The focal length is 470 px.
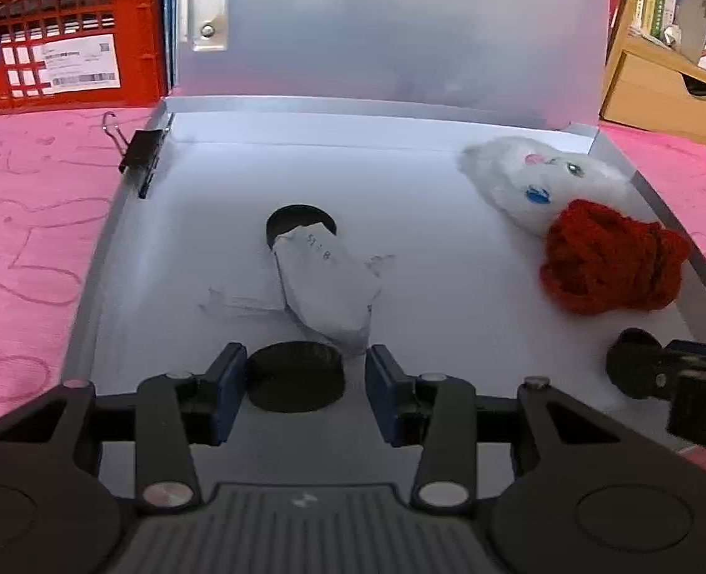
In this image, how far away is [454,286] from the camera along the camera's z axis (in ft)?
0.697

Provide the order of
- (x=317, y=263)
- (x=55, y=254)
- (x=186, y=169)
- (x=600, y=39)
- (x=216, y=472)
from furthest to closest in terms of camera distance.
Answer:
(x=600, y=39) → (x=186, y=169) → (x=55, y=254) → (x=317, y=263) → (x=216, y=472)

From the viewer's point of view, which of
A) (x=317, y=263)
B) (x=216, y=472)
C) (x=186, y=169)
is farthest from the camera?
(x=186, y=169)

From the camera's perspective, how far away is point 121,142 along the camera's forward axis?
0.262 m

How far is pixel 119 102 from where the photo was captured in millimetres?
293

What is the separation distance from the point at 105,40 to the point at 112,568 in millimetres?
328

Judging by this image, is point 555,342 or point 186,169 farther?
point 186,169

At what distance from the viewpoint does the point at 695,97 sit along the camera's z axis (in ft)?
1.140

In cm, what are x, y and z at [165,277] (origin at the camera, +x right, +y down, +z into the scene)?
(-8.0, -0.3, 18.9)

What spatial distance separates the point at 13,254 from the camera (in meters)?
0.190

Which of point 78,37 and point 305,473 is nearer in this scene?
point 305,473

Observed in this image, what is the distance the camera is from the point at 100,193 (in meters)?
0.227

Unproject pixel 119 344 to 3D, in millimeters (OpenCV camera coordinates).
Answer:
(-88, 23, 161)

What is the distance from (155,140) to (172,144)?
4.3cm

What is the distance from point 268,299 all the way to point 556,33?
28.4 cm

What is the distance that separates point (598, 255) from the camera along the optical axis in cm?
18.7

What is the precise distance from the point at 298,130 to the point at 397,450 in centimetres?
18.5

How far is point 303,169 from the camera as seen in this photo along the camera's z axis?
249 mm

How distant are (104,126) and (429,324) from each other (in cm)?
24.8

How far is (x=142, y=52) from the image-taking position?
26.9 cm

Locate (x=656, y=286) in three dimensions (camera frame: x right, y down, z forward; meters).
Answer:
(0.150, 0.003, 0.195)

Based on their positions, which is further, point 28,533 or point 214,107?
point 214,107

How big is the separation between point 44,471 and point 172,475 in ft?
0.069
